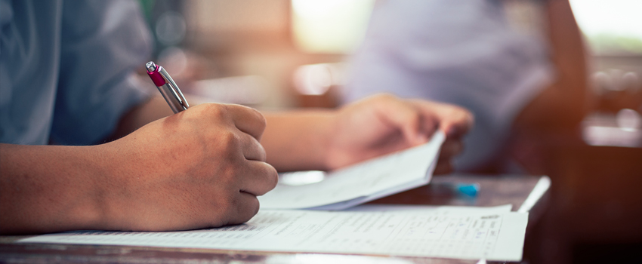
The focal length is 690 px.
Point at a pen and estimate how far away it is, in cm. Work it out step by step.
Location: (167, 87)
Edges: (149, 62), (183, 110)
Span in pixels = √((183 - 149)² + (110 - 62)²) = 59 px
Actual span ≈ 4.0 cm
Depth = focal length × actual span / span in pixels = 690 × 4.0 / 59 = 46.8 cm
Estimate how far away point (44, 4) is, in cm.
55.0
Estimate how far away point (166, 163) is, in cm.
44.6
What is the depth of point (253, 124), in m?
0.488
